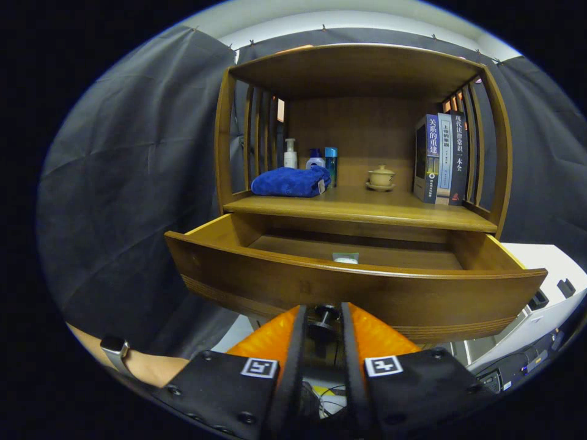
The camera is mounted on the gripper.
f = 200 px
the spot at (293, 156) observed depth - 26.3 inches.
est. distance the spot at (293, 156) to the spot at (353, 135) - 8.9 inches.
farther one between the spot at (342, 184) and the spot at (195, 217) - The spot at (195, 217).
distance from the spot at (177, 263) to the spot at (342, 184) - 23.1 inches.
